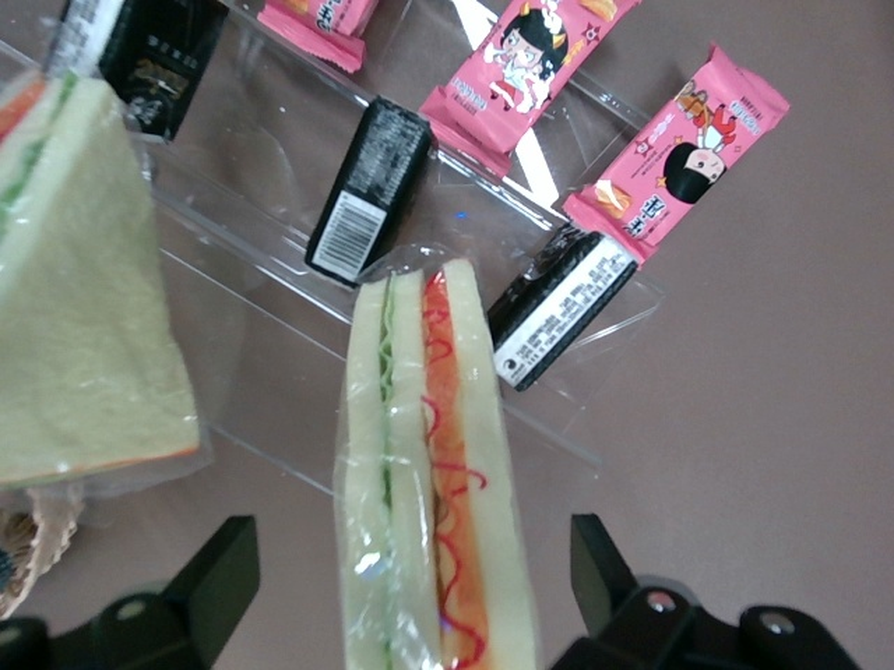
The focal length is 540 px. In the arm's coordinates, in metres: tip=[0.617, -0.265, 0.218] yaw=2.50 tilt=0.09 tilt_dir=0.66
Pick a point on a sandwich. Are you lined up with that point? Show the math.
Sandwich: at (436, 585)
Where the gripper would land: (419, 520)
Offset right in the image ≈ 0.006 m
Offset up in the image ≈ -0.013 m
Image right, in the arm's axes = (cos(yaw), sin(yaw)) = (cos(2.50), sin(2.50)) = (-0.801, 0.598)
Image up, in the arm's axes = (-sin(yaw), cos(yaw)) = (-0.598, -0.801)
Move = offset right × image right + offset up × image up = 0.006 × (-0.801, 0.598) + (-0.013) × (-0.598, -0.801) = (0.003, 0.014) m
Target = tip + move = (0.617, -0.265) + (0.003, 0.014) = (0.620, -0.251) m
Length of the move = √(0.003² + 0.014²) = 0.014 m
Lined up (within 0.02 m)? 0.014 < 0.02, so yes
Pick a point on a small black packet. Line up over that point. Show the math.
Small black packet: at (380, 173)
Where the gripper would land: (419, 520)
Offset right in the image ≈ -0.018 m
Offset up in the image ≈ 0.103 m
Image right, in the arm's axes = (cos(yaw), sin(yaw)) = (cos(2.50), sin(2.50)) = (-0.801, 0.598)
Image up, in the arm's axes = (-sin(yaw), cos(yaw)) = (-0.598, -0.801)
Move = offset right × image right + offset up × image up = -0.018 × (-0.801, 0.598) + 0.103 × (-0.598, -0.801) = (-0.047, -0.093) m
Target = tip + move = (0.617, -0.265) + (-0.047, -0.093) = (0.570, -0.358) m
Length of the move = √((-0.047)² + (-0.093)²) = 0.104 m
Lined up before moving (within 0.02 m)? 0.104 ≥ 0.02, so no
